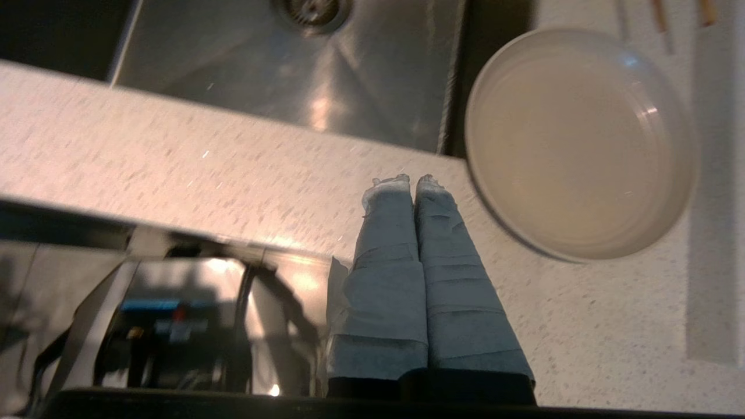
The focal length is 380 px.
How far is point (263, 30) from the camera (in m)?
0.56
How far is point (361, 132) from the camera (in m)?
0.55
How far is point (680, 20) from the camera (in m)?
0.36
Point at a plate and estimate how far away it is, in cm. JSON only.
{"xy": [579, 142], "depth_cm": 32.3}
